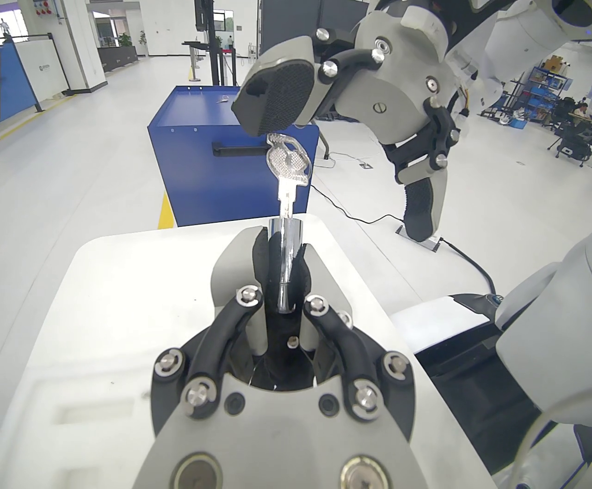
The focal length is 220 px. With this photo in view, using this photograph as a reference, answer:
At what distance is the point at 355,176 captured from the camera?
7.484 feet

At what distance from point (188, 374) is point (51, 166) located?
9.963 ft

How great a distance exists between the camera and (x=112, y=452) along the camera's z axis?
0.724ft

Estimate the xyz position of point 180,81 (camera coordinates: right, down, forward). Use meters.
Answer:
(-2.460, -4.026, 5.105)

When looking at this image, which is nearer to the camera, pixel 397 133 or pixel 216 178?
pixel 397 133

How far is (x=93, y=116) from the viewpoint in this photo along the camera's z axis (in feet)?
10.184

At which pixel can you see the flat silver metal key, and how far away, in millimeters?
[287, 162], 137 millimeters

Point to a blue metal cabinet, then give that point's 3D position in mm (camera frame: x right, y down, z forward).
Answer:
[231,153], at (-124, -229, 525)

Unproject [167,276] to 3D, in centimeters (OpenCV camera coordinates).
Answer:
(-23.6, 5.7, 44.8)

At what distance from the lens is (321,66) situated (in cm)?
11.1

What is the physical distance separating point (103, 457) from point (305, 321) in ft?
1.036

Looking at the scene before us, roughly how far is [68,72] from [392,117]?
6770mm

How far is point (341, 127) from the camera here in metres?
3.437

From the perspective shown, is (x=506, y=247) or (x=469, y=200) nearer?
(x=506, y=247)

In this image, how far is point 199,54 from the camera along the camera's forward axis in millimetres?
6061

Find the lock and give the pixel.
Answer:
(289, 250)

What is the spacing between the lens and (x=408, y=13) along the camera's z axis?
0.403 feet

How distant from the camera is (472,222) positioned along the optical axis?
70.68 inches

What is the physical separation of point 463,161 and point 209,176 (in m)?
3.514
